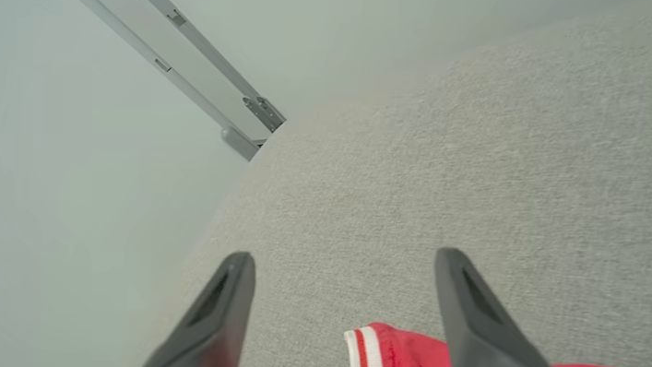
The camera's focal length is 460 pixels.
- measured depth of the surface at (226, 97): 48.1 in
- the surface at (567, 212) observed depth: 9.0 in
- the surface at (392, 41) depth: 33.2 in
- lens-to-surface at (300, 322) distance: 12.4 in
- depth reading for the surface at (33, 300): 34.7 in
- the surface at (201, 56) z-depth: 46.6 in
